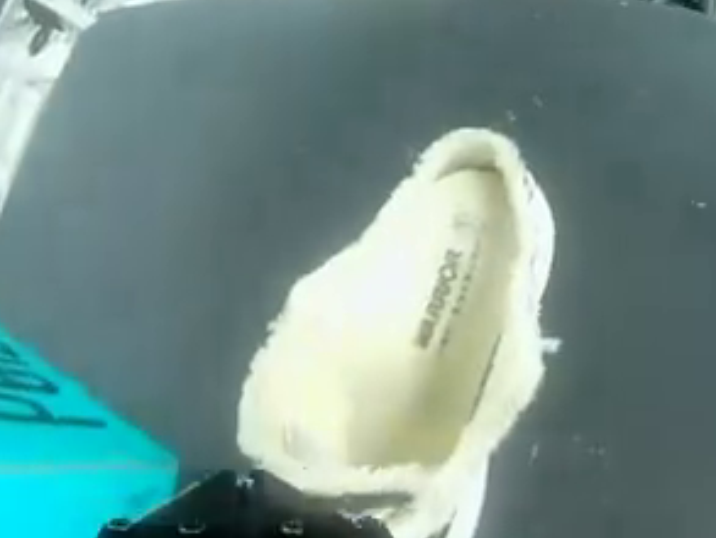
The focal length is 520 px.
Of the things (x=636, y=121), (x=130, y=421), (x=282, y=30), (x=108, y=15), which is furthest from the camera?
(x=108, y=15)

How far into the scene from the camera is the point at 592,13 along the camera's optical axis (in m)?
0.28

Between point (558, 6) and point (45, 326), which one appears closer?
point (558, 6)

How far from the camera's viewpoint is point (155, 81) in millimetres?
431

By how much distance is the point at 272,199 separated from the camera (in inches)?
13.33

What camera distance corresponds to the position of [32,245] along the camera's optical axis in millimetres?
451

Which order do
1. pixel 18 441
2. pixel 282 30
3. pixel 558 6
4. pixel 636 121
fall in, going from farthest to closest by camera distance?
pixel 282 30 > pixel 558 6 > pixel 636 121 > pixel 18 441

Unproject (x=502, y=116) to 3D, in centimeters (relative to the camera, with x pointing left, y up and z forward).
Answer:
(-8.8, 8.8, 28.8)

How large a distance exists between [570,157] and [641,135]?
0.05 metres

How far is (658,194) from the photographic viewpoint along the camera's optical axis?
242 millimetres

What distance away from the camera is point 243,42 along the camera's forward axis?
0.39 metres

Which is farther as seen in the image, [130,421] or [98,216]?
[98,216]

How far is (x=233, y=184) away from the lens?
0.36 m

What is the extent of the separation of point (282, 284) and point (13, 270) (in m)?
0.34

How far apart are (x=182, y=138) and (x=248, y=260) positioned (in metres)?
0.14

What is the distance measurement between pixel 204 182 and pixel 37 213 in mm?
236

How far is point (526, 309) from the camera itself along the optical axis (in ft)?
0.60

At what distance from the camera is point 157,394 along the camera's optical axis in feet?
1.11

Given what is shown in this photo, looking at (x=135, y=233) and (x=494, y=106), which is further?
(x=135, y=233)

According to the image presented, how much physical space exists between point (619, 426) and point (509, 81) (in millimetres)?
200

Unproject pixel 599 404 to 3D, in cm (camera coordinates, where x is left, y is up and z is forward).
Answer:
(-12.3, -6.4, 23.0)

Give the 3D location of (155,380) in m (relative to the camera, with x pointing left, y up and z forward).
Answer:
(0.142, -0.080, 0.341)

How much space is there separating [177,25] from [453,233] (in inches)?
14.39
